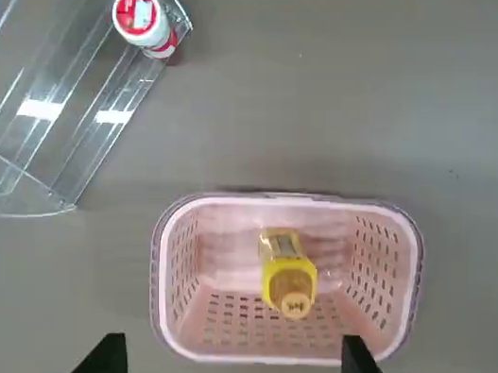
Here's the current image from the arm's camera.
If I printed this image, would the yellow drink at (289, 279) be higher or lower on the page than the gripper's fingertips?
Higher
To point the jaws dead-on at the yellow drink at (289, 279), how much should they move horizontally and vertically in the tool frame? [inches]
Right 1.6 inches / down 1.6 inches
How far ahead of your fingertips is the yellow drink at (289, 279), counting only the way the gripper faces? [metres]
0.230 metres
